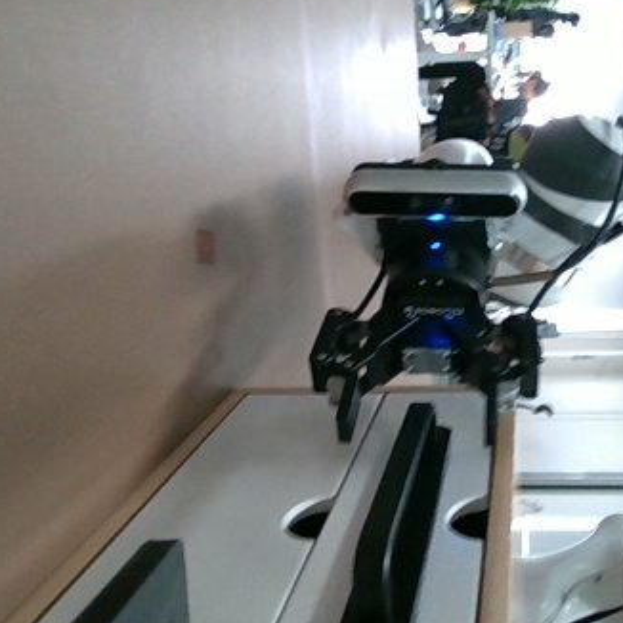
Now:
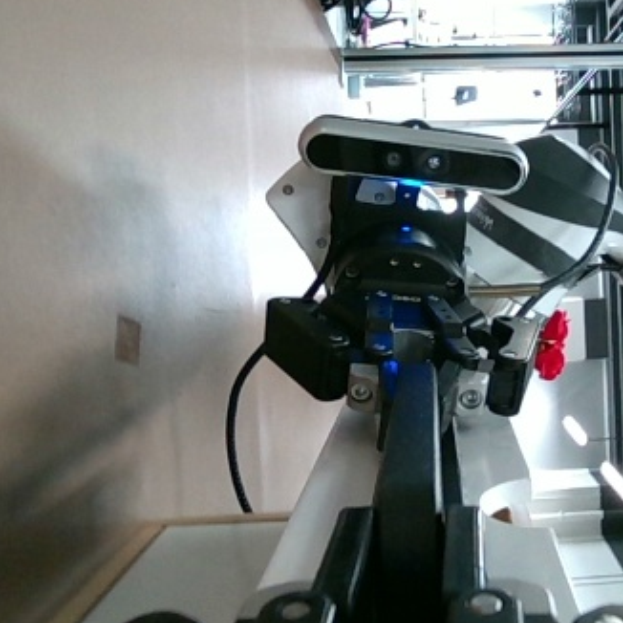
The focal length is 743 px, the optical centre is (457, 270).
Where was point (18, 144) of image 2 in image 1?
[109, 120]
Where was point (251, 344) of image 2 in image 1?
[314, 227]
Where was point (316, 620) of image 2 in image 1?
on the gripper
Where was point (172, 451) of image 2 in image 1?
[247, 326]
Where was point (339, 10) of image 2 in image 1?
out of view
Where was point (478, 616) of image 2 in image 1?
on the gripper
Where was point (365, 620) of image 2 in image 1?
on the gripper
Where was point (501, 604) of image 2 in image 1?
on the gripper
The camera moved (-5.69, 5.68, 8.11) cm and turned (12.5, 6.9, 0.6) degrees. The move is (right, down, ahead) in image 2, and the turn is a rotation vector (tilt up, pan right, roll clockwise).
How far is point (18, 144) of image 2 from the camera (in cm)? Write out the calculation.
Match in image 1: (109, 120)
Lens distortion: small
Without the rotation = (109, 120) rotated by (-12.5, -6.9, -0.6) degrees = (0, 284)
Disparity in y = 284 - 144 = 140 px
Pixels from centre = 284 - 270 = 14 px
Depth = (focal length * move down - pixels from centre * move ahead) / disparity = (743 * 5.68 - 14 * 8.11) / 140 = (4220.24 - 113.54) / 140 = 4106.7 / 140 = 29.3 cm
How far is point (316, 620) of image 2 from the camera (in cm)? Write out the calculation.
Match in image 1: it moves with the camera, so can't triangulate
Depth ~ 11.5 cm
